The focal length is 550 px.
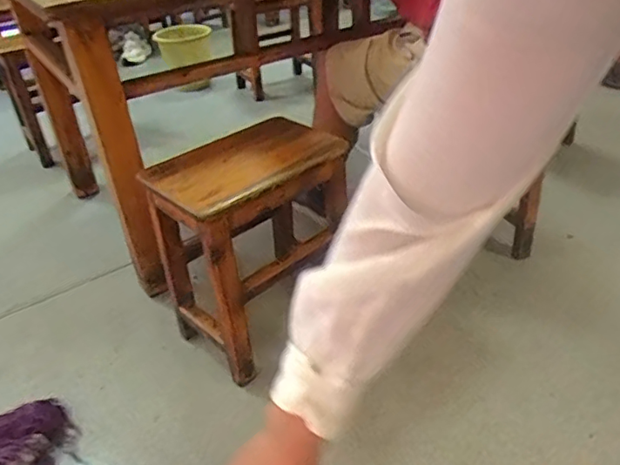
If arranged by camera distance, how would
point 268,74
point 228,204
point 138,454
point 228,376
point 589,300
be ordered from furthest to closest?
point 268,74 → point 589,300 → point 228,376 → point 138,454 → point 228,204

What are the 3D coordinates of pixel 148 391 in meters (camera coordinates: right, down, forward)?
(-0.358, 0.352, 1.218)

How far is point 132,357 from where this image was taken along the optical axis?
1.332 m

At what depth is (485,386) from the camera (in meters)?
1.173

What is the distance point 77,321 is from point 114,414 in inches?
17.16

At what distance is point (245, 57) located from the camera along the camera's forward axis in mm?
1334

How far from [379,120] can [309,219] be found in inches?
59.38

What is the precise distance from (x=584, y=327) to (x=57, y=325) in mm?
1375

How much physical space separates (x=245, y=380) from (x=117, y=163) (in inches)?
23.88

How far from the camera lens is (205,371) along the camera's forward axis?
1252 mm

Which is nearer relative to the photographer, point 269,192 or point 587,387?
point 269,192

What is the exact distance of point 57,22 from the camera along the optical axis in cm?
105.7

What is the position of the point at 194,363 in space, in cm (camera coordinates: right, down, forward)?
(-26.8, 30.4, 127.4)

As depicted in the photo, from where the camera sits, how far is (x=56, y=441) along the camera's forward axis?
1.093 meters

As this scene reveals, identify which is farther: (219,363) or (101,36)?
(219,363)

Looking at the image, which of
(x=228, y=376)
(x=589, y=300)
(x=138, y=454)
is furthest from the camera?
(x=589, y=300)

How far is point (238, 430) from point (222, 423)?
0.120ft

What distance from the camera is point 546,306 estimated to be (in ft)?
4.619

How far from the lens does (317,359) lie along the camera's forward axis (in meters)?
0.387

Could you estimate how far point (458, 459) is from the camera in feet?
3.390

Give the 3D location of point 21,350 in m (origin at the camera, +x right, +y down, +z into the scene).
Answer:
(-0.757, 0.309, 1.441)

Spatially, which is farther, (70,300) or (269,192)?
(70,300)

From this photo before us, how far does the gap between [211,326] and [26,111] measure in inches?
51.85
